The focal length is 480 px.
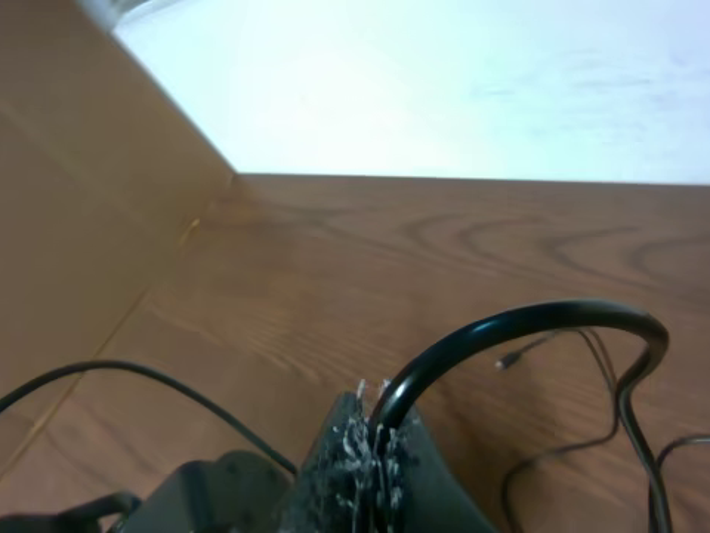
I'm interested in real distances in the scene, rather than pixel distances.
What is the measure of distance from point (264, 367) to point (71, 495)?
0.349 meters

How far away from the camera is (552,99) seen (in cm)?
52.1

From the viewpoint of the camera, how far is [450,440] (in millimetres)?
483

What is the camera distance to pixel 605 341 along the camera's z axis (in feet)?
1.529

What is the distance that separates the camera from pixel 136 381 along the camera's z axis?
79.4 cm

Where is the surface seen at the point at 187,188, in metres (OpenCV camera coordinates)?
(-0.348, -0.161, 0.998)

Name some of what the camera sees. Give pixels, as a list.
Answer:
- black cables (559,310)

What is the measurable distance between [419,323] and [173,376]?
1.354 ft

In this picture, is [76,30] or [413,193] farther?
[76,30]

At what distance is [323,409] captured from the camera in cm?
58.0

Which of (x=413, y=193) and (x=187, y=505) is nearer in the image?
(x=187, y=505)

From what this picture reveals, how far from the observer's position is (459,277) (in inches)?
23.61

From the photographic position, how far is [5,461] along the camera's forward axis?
0.821 meters

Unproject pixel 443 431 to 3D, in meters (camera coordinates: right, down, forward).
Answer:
(0.091, 0.169, 0.492)

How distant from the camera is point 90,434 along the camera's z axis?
76.7 cm

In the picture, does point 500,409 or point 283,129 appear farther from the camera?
point 283,129

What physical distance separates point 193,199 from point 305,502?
1.022 meters

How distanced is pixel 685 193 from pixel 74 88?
0.917 meters
